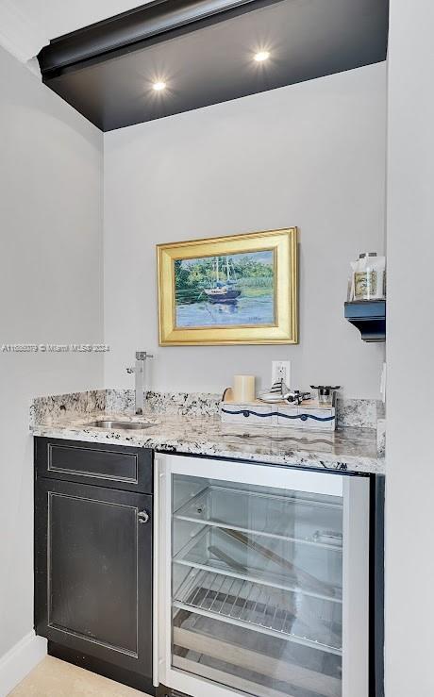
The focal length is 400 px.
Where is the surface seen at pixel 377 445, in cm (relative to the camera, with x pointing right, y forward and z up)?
(55, 138, -33)

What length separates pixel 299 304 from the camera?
196cm

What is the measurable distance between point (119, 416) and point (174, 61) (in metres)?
1.74

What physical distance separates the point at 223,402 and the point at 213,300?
547mm

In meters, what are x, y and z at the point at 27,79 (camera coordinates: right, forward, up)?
(-0.88, 1.87, 1.25)

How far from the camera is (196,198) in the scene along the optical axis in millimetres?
2176

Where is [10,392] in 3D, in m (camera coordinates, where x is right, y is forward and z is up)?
(-0.90, 1.75, -0.19)

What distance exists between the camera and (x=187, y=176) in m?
2.20

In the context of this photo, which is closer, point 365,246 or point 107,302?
point 365,246

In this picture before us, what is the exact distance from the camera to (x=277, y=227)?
201 cm

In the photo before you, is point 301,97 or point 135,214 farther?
point 135,214

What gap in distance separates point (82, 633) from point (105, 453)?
78cm

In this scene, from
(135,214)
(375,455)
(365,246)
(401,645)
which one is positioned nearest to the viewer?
(401,645)

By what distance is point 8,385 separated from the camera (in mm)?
1748

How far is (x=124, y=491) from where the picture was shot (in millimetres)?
1627

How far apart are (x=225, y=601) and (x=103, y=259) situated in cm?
186

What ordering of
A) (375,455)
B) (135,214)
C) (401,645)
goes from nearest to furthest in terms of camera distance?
(401,645)
(375,455)
(135,214)

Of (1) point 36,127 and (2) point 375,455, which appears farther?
(1) point 36,127

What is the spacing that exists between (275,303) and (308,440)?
0.72 meters

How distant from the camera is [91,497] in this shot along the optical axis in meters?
1.69

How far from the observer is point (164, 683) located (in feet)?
5.14

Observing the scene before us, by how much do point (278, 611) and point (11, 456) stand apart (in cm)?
126

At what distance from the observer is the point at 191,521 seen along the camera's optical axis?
5.25ft
